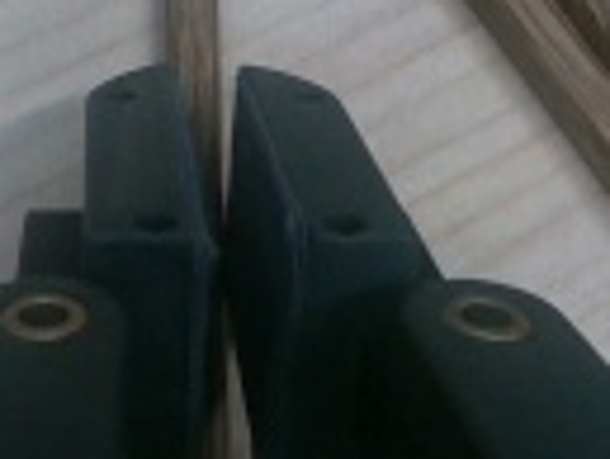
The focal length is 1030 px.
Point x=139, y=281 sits 78 mm from the camera.
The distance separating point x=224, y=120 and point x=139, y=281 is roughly 29 mm.
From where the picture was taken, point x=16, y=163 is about 110 mm away.
